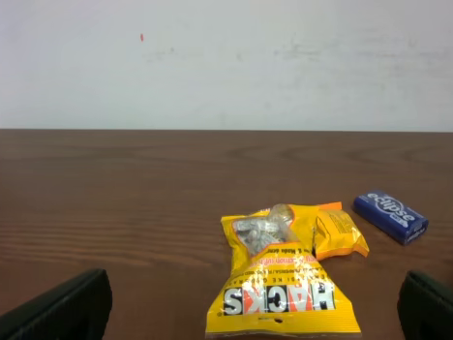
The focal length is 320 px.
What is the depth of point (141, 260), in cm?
32.6
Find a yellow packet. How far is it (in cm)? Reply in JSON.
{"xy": [281, 298], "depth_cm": 24.4}
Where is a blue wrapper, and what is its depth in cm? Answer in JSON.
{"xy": [379, 208], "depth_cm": 35.9}
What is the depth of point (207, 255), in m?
0.332
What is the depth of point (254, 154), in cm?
52.8
